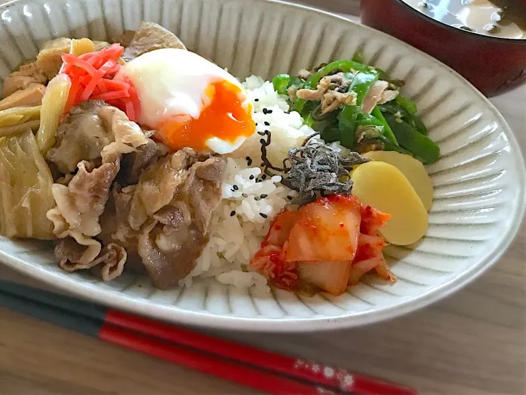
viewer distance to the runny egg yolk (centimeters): 29.6
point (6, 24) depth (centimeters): 32.0
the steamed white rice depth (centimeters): 29.5
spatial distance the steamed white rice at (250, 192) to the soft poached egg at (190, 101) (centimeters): 4.4
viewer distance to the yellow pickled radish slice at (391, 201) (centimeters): 28.3
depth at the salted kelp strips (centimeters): 27.8
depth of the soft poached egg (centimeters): 29.5
